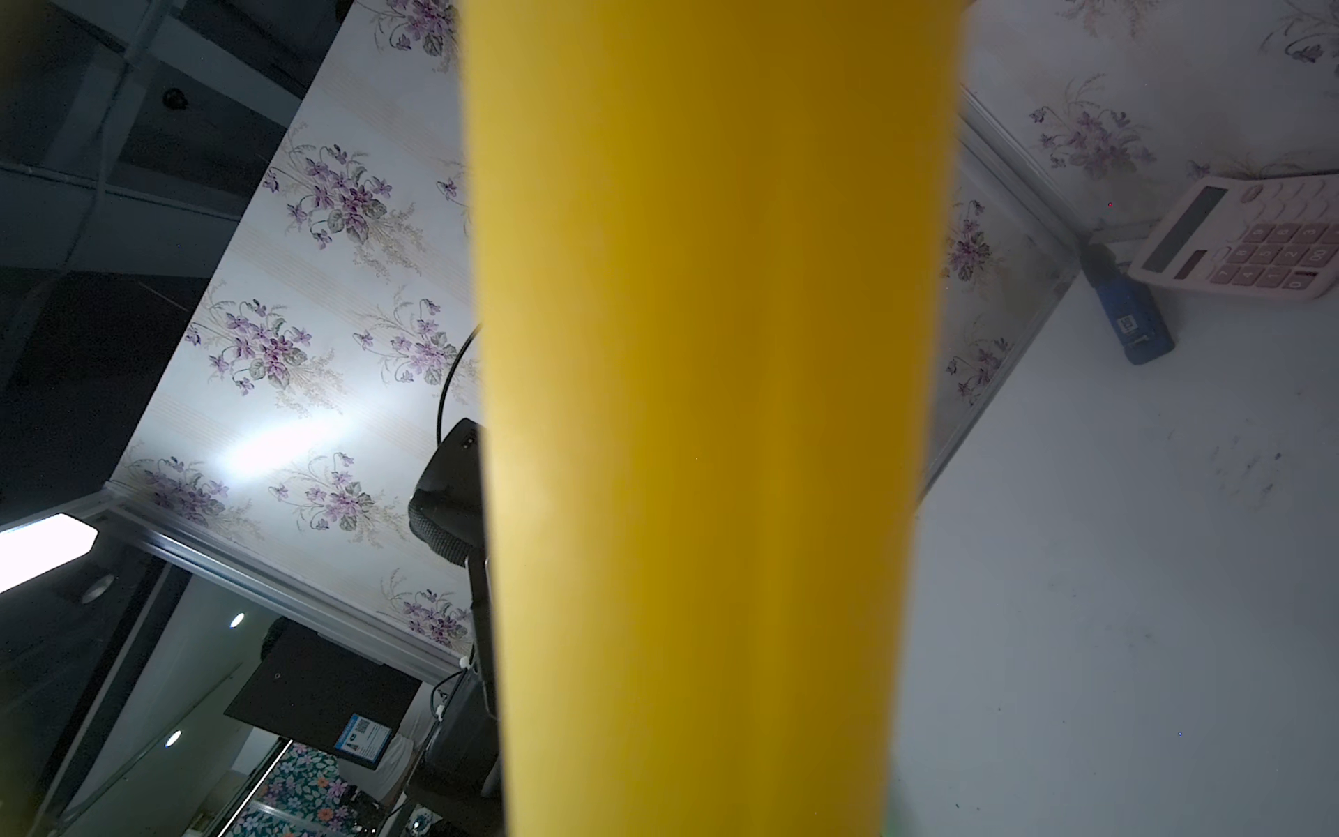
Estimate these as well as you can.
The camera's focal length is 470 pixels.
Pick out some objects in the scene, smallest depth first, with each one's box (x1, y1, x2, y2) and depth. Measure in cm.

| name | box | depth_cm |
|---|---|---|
| blue marker | [1080, 244, 1174, 365] | 50.4 |
| black monitor | [225, 619, 421, 769] | 73.9 |

